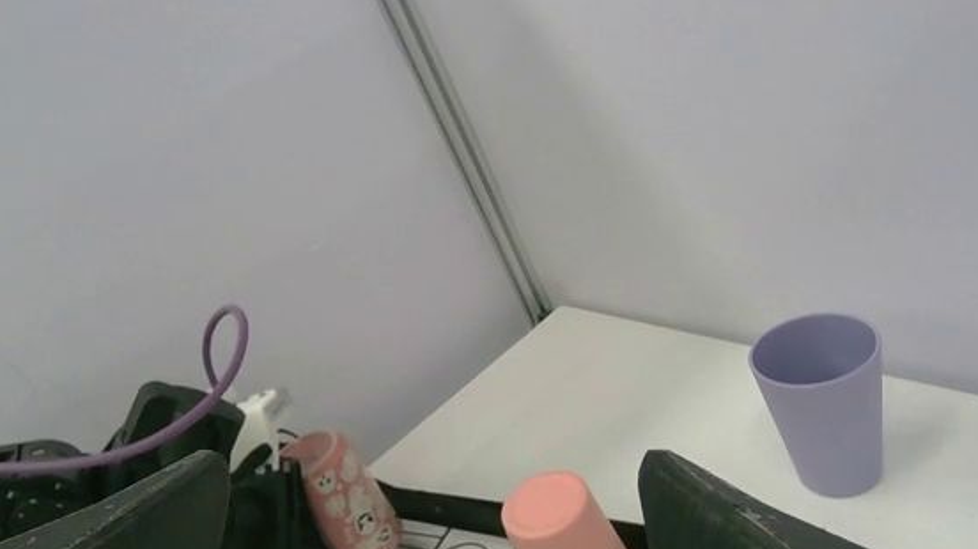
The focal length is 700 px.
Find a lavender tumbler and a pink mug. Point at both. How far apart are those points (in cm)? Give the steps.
Lavender tumbler: at (817, 363), depth ~ 54.5 cm
Pink mug: at (357, 523), depth ~ 59.9 cm
Difference across the image ~ 39.5 cm
Depth difference = 59.9 - 54.5 = 5.4 cm
Total distance = sqrt(difference across the image**2 + depth difference**2) = sqrt(39.5**2 + 5.4**2) = 39.9 cm
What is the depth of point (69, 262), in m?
0.706
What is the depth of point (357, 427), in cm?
92.1
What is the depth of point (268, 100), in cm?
77.4
